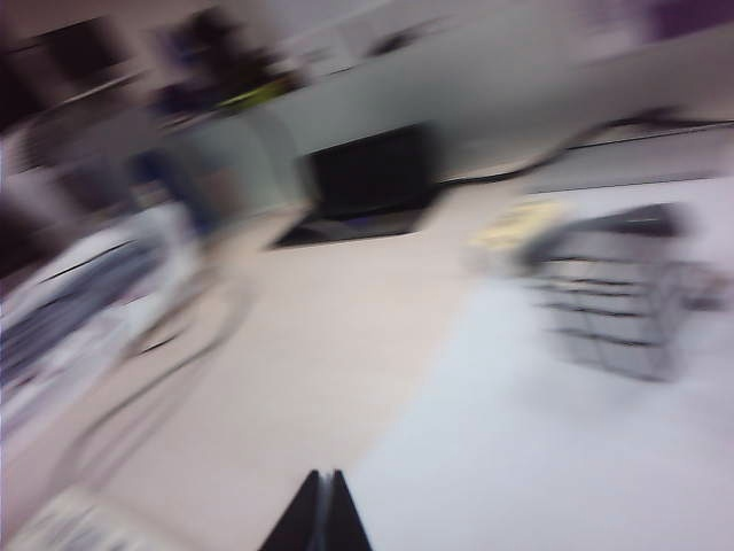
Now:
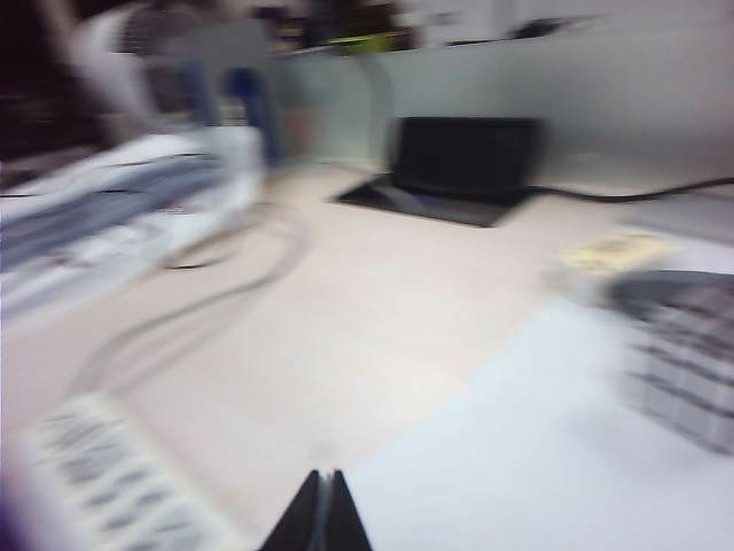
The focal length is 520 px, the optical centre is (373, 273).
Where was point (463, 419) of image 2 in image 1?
[407, 419]
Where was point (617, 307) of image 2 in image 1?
[535, 271]
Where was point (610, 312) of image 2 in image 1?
[528, 278]
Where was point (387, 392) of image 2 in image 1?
[337, 414]
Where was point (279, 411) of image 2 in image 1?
[241, 463]
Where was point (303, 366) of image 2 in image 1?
[260, 414]
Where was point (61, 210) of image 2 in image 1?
[14, 332]
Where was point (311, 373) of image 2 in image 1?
[267, 418]
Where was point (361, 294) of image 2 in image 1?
[307, 328]
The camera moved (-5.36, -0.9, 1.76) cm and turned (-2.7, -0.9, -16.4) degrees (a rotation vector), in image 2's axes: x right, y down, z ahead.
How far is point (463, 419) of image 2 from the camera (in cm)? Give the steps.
Match in image 1: (407, 419)
Lens distortion: small
Without the rotation = (407, 419) rotated by (2.7, 0.9, 16.4) degrees = (376, 398)
Parallax in x = 376 - 463 = -87 px
Pixels from centre = 376 - 373 = 3 px
Depth = (focal length * move right - pixels from centre * move ahead) / parallax = (520 * (-5.36) - 3 * 1.76) / (-87) = (-2787.2 - 5.28) / (-87) = -2792.48 / (-87) = 32.1 cm
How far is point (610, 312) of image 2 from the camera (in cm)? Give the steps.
Match in image 1: (528, 278)
Lens distortion: small
Without the rotation = (528, 278) rotated by (2.7, 0.9, 16.4) degrees = (532, 299)
Parallax in x = 532 - 610 = -78 px
Pixels from centre = 532 - 373 = 159 px
Depth = (focal length * move right - pixels from centre * move ahead) / parallax = (520 * (-5.36) - 159 * 1.76) / (-78) = (-2787.2 - 279.84) / (-78) = -3067.04 / (-78) = 39.3 cm
